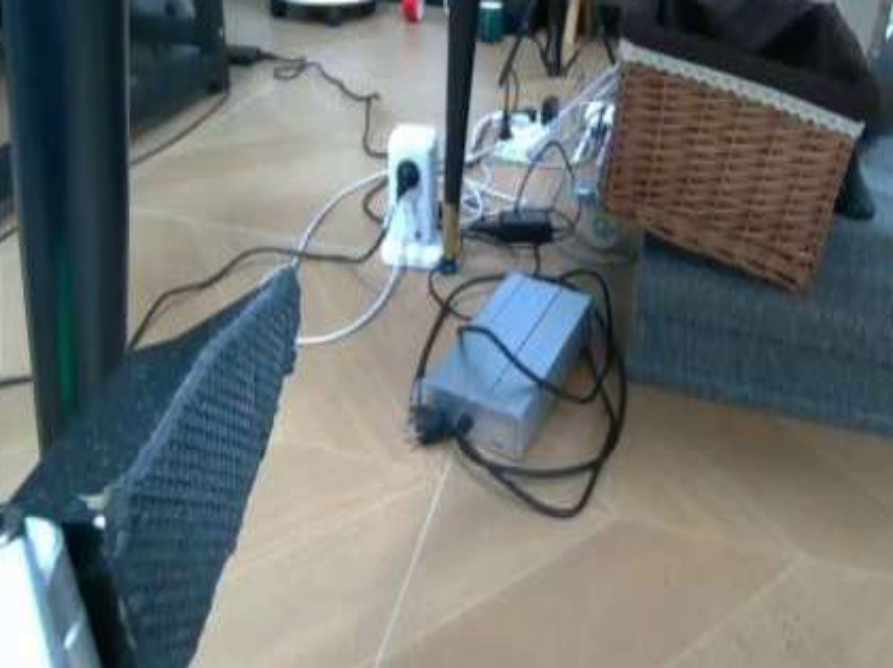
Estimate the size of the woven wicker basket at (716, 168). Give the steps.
True size ≈ 27.9 cm
Edge pixels: (613, 136), (832, 205)
Size in the image = √((832 - 613)² + (205 - 136)²) = 230 px
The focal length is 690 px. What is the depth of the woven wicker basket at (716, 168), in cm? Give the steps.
Distance from the camera = focal length × true size / size in the image = 690 × 27.9 / 230 = 83.7 cm
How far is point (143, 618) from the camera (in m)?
0.075
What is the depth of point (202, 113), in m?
1.599
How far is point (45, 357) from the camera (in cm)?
33.2
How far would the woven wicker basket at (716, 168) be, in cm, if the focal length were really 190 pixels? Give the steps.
Distance from the camera = focal length × true size / size in the image = 190 × 27.9 / 230 = 23.0 cm
